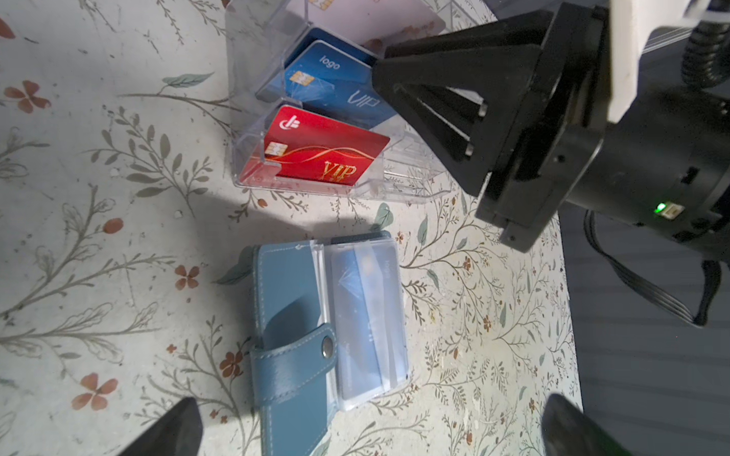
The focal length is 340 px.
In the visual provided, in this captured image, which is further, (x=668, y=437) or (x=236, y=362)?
(x=668, y=437)

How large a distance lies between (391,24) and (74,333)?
20.5 centimetres

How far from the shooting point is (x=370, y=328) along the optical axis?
0.751ft

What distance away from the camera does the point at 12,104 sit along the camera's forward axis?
135mm

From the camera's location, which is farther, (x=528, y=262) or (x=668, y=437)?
(x=668, y=437)

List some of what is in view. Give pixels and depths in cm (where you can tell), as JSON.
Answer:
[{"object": "floral tabletop", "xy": [38, 188], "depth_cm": 13.9}, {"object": "credit cards", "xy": [329, 81], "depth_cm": 18.6}, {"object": "acrylic box", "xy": [401, 165]}, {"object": "clear box", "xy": [232, 71]}]

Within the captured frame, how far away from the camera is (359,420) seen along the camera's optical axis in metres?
0.248

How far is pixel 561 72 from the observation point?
127mm

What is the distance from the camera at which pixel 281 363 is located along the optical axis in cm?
14.7

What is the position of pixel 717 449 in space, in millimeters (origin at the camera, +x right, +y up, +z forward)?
(582, -341, 567)

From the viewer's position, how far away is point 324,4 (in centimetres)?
16.9

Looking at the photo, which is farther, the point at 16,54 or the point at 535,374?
the point at 535,374

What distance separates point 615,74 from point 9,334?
231 mm

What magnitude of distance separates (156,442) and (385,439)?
0.224m

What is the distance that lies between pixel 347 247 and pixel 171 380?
115 mm

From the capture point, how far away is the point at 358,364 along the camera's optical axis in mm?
221

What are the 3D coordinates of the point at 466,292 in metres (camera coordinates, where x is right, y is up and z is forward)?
(0.113, -0.067, 0.383)

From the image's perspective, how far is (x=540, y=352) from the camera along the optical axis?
529 mm
